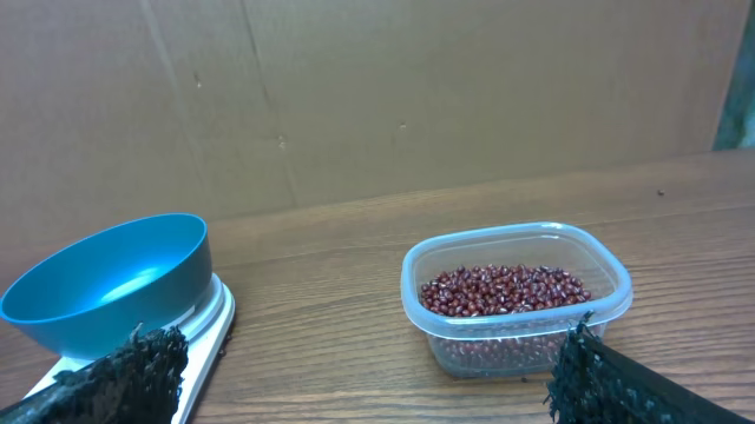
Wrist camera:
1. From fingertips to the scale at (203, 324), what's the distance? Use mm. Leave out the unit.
309
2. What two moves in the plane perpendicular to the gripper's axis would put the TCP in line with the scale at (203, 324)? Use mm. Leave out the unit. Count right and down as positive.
-159, 171
